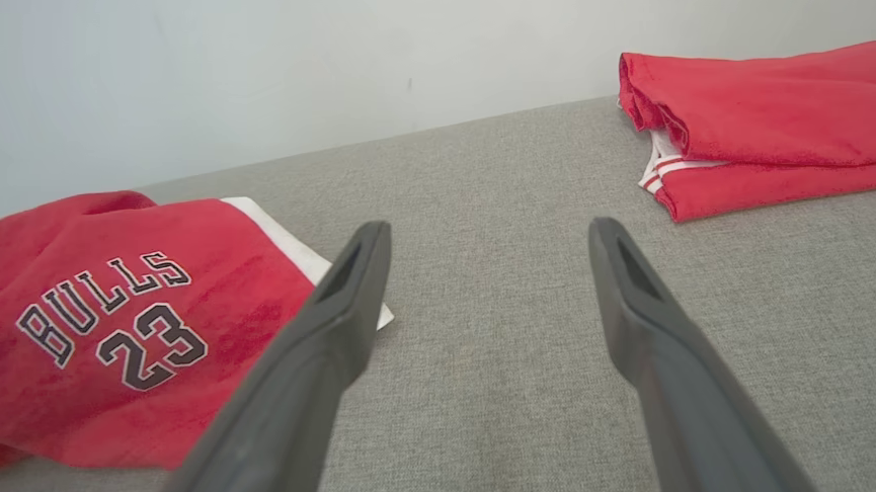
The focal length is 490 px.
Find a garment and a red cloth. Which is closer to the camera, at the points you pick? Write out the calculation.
Garment: at (72, 323), depth ≈ 19.7 cm
Red cloth: at (823, 124), depth ≈ 29.3 cm
Depths: 19.7 < 29.3
Closer: garment
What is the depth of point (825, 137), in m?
0.287
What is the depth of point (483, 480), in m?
0.188
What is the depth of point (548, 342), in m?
0.229
